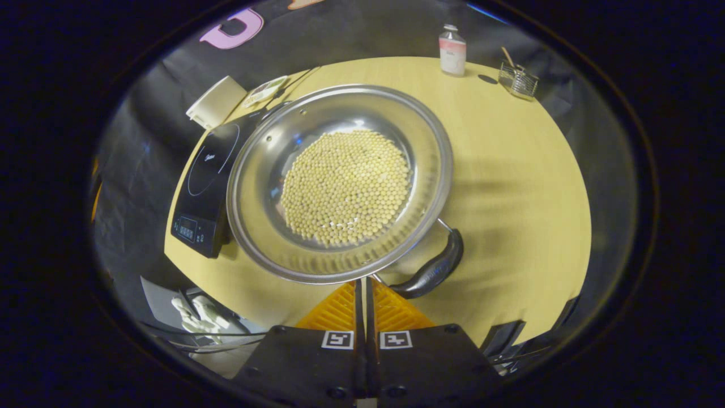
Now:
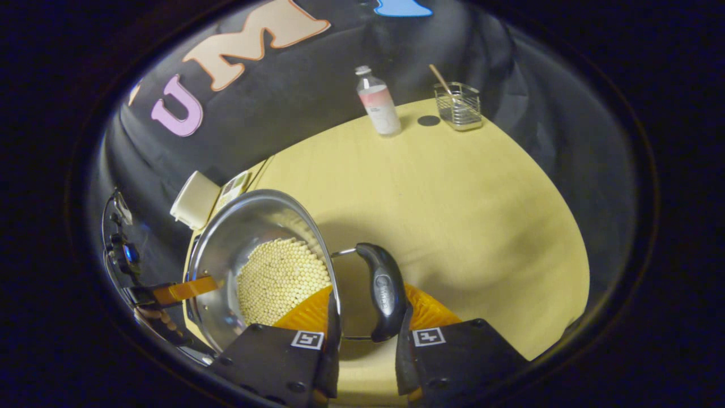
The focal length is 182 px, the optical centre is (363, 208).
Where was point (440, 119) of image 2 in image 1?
[498, 82]
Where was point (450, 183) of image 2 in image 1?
[502, 125]
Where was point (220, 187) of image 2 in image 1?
[247, 90]
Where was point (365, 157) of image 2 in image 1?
[428, 84]
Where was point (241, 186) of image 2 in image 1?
[276, 87]
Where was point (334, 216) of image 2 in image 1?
hidden
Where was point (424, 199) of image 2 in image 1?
[482, 127]
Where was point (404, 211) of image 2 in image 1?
[465, 129]
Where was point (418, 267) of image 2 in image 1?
[476, 174]
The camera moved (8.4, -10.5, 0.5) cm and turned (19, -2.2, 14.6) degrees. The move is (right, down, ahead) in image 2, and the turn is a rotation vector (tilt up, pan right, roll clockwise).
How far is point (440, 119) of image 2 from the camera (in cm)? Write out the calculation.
In image 1: (498, 82)
Lens distortion: too large to triangulate
Depth by eye ≈ 36.1 cm
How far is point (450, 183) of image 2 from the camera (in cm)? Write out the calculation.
In image 1: (502, 125)
Lens distortion: too large to triangulate
Depth by eye ≈ 26.1 cm
